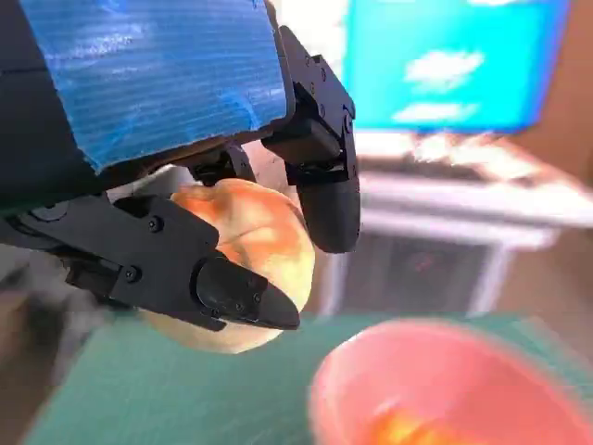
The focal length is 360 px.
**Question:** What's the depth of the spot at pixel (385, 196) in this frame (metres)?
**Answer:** 0.934 metres

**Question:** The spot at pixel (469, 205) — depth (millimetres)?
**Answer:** 929 millimetres

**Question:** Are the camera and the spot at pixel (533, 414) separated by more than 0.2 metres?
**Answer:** yes

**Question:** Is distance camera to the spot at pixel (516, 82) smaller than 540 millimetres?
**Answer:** no

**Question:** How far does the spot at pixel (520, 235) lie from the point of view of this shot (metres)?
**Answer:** 0.968 metres

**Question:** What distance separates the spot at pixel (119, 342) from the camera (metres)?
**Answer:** 0.421 metres

